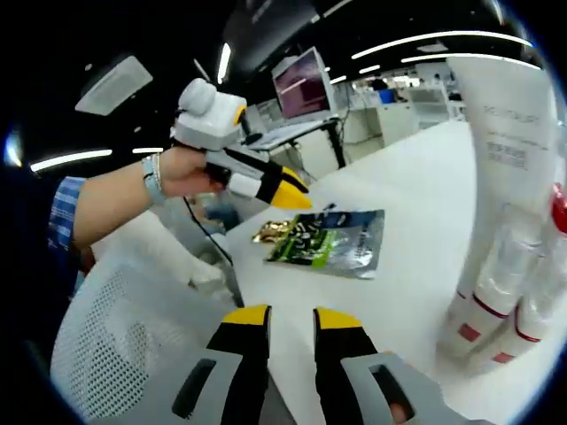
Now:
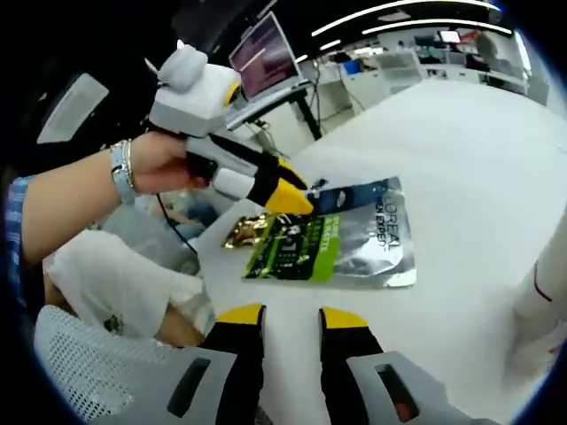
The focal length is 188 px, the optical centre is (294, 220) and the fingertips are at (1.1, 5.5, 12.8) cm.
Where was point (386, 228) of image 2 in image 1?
[365, 242]
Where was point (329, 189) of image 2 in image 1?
[335, 211]
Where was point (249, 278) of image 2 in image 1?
[269, 261]
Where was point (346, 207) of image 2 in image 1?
[343, 225]
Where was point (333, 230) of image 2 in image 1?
[331, 240]
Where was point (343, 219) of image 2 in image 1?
[339, 233]
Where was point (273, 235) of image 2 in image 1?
[290, 237]
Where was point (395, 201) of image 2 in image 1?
[377, 226]
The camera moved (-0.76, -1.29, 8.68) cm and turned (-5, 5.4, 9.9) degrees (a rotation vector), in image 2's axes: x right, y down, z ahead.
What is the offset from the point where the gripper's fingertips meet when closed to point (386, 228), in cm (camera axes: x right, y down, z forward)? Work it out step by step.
Match in image 1: (365, 242)
Lens distortion: small
With the camera's turn undone = (365, 242) rotated by (5, -5.4, -9.9) degrees = (346, 215)
Parallax in x = 346 − 386 = -40 px
Pixels from centre = 346 − 294 = 52 px
Depth = (focal length × move right − pixels from centre × move ahead) ÷ parallax = (188 × (-0.76) − 52 × 8.68) ÷ (-40) = (-142.88 − 451.36) ÷ (-40) = -594.24 ÷ (-40) = 14.9 cm
Right of the camera ≈ 8.1 cm
Down from the camera ≈ 0.7 cm
Offset = (right, down, depth) − fingertips = (8.1, 0.7, 14.9) − (1.1, 5.5, 12.8) = (7.0, -4.8, 2.1) cm
Would the fingertips close on that exact spot? no
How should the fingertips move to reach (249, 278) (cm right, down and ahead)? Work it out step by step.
Match in image 1: (269, 261)
Lens distortion: small
With the camera's turn undone = (269, 261) rotated by (5, -5.4, -9.9) degrees = (257, 250)
Parallax in y = 250 − 278 = -28 px
Pixels from centre = 250 − 220 = 30 px
Depth = (focal length × move down − pixels from centre × move ahead) ÷ parallax = (188 × (-1.29) − 30 × 8.68) ÷ (-28) = (-242.52 − 260.4) ÷ (-28) = -502.92 ÷ (-28) = 18.0 cm
Right of the camera ≈ -4.5 cm
Down from the camera ≈ 5.9 cm
Offset = (right, down, depth) − fingertips = (-4.5, 5.9, 18.0) − (1.1, 5.5, 12.8) = (-5.6, 0.4, 5.2) cm
Would the fingertips close on that exact spot? no
